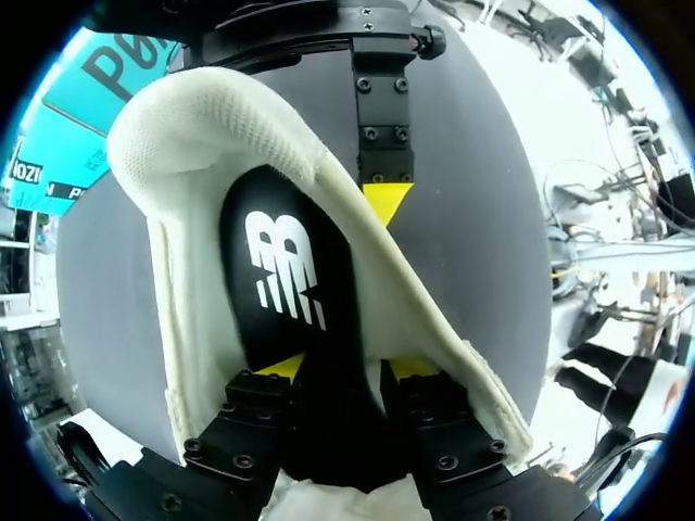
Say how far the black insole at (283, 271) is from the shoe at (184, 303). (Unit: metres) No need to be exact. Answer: 0.06 m
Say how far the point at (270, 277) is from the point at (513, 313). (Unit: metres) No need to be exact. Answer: 0.17 m
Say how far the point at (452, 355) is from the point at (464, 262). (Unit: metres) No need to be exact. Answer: 0.08 m
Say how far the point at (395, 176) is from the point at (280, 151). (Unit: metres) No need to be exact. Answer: 0.04 m
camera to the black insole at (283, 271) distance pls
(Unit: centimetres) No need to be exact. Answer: 11 cm
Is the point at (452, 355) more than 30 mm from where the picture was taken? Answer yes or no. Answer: yes
